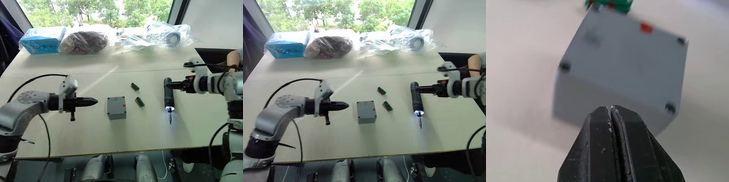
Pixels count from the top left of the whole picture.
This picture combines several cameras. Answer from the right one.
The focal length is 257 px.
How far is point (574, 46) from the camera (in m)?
0.17
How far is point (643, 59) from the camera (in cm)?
17.1
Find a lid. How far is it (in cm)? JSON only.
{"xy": [634, 47], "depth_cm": 17.6}
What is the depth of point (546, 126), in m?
0.20
